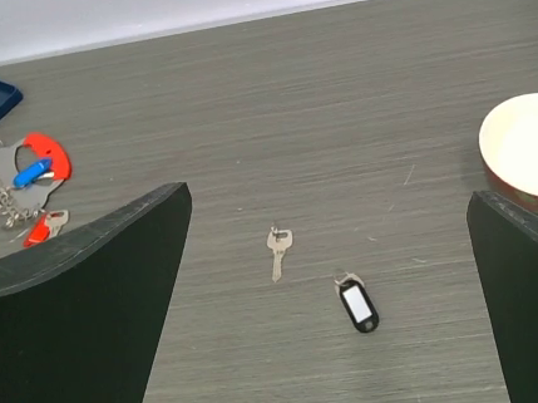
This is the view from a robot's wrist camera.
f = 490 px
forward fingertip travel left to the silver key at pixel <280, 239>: 15.0cm
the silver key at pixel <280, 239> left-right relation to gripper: left
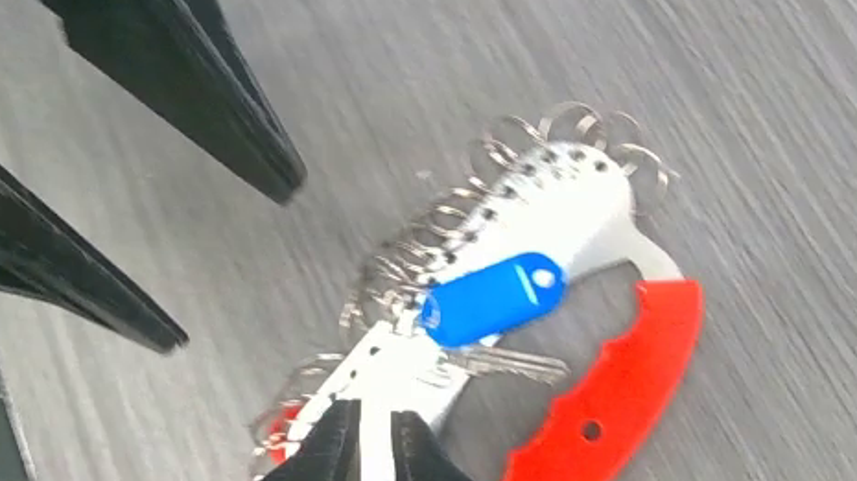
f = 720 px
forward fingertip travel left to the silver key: 6.6cm
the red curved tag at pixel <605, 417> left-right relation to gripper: right
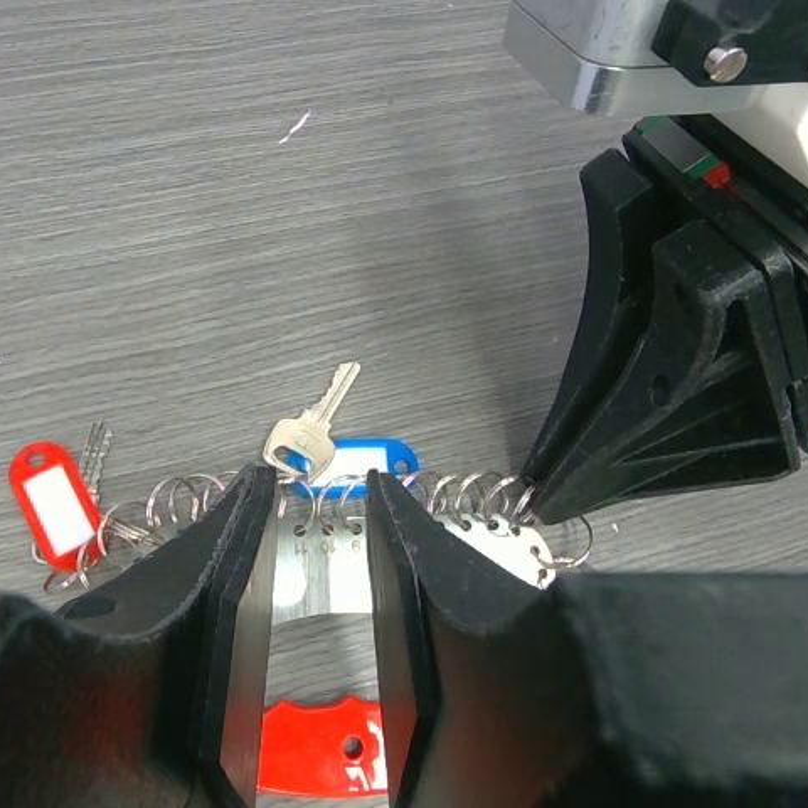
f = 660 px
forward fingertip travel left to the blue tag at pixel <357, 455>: 6.1cm
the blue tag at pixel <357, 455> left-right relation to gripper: right
